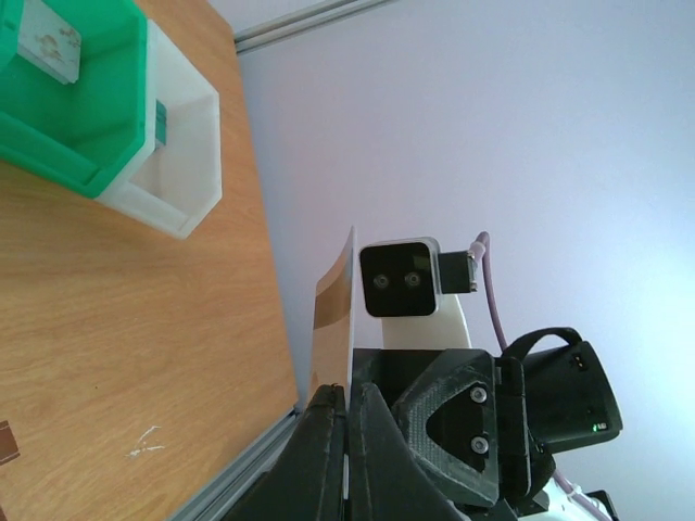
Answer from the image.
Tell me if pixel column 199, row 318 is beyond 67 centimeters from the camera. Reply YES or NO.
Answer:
NO
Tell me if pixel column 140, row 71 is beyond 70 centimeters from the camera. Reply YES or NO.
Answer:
NO
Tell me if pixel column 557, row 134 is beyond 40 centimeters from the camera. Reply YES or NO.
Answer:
YES
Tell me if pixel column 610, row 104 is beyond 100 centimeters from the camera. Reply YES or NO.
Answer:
NO
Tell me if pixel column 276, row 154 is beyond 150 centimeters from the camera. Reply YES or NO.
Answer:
NO
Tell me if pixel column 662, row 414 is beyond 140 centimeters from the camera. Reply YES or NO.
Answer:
NO
